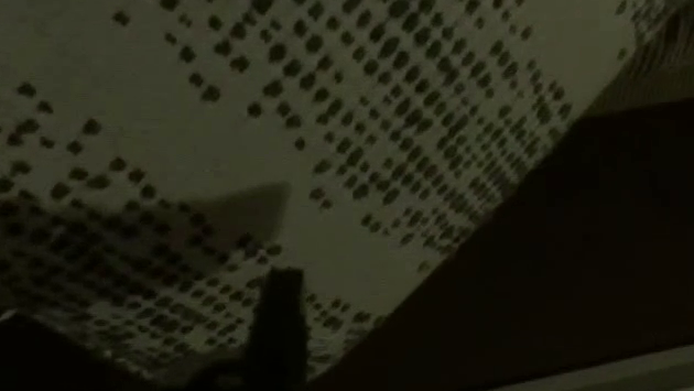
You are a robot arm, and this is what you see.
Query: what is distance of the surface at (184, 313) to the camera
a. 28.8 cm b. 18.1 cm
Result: a
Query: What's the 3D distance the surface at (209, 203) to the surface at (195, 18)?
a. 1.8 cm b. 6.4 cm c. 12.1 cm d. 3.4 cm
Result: b
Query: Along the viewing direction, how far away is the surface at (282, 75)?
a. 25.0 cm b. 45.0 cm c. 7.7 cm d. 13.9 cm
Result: a
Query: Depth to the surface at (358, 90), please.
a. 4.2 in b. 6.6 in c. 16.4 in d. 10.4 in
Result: d
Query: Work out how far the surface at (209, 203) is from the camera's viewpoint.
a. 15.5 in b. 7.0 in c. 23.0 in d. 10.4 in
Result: d
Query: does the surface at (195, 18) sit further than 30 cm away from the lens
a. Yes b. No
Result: b
